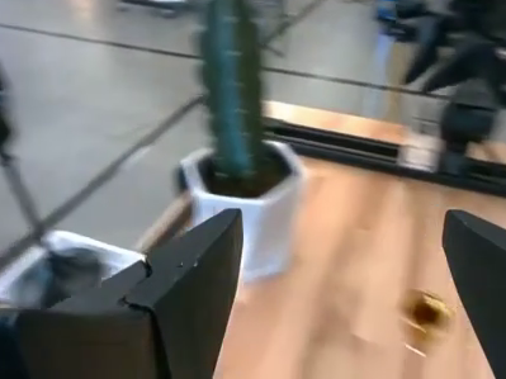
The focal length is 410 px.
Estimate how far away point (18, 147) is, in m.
2.23
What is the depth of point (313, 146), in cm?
77.3
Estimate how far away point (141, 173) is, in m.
2.09
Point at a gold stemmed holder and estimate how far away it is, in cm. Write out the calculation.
Location: (426, 311)
Edges: (403, 313), (442, 332)
Apparent size = √((442 − 403)² + (332 − 313)²) = 43 px
Physical size ≈ 2.8 cm
Distance from the camera = focal length × physical size / apparent size = 410 × 2.8 / 43 = 26.7 cm
